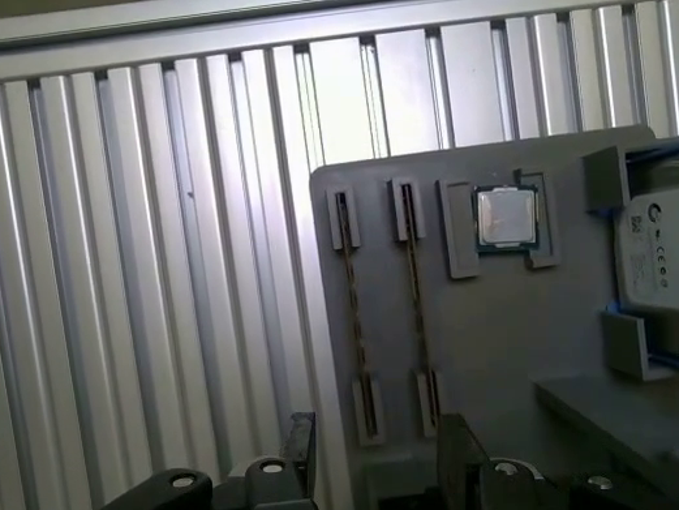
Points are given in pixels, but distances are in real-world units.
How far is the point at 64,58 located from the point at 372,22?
18.3 cm

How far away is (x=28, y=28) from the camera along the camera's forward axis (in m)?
0.302

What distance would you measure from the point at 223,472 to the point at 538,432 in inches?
7.48

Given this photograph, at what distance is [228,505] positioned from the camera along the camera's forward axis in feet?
0.342

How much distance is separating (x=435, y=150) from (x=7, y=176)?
25.3cm

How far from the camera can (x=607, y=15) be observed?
1.011 feet

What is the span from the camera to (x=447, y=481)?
128mm

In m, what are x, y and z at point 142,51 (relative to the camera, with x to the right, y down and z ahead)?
(-0.116, -0.120, 0.305)

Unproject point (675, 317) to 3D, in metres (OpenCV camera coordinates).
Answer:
(0.168, 0.031, 0.253)

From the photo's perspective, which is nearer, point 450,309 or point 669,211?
point 669,211

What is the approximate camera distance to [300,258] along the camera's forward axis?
307 mm

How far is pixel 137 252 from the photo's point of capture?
0.305 meters

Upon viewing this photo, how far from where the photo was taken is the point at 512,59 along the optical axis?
12.09 inches

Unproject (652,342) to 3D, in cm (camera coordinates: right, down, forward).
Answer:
(16.9, 4.7, 27.3)

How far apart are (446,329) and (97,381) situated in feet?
0.690

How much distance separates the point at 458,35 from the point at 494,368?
19.8cm

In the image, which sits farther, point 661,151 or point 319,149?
point 319,149

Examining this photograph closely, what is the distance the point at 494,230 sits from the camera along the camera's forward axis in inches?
11.42

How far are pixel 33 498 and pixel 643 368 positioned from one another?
35.8cm

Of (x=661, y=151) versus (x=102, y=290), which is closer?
(x=661, y=151)

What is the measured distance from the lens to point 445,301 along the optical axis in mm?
301
